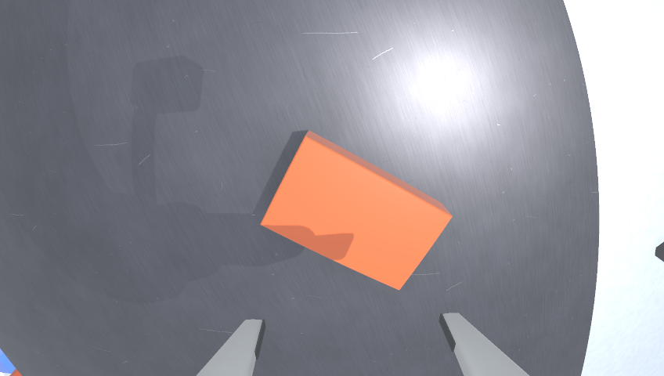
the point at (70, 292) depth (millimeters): 289
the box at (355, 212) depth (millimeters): 217
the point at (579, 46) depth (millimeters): 938
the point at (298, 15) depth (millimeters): 203
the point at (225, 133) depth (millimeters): 230
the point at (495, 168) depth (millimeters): 234
